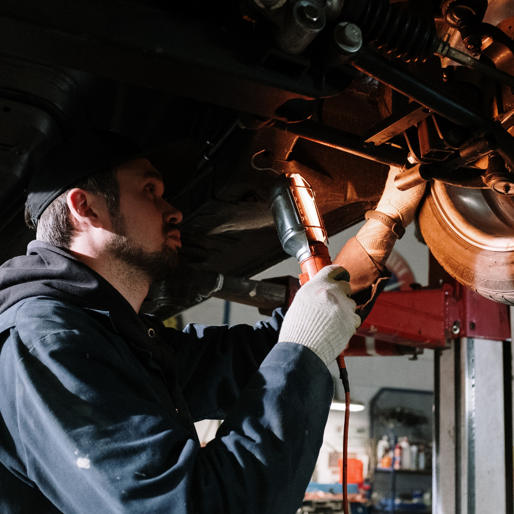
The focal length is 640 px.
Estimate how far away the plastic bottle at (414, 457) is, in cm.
643.8
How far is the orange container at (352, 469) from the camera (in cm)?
607.4
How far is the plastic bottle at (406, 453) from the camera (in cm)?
641.4
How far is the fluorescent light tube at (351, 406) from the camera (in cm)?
642.6
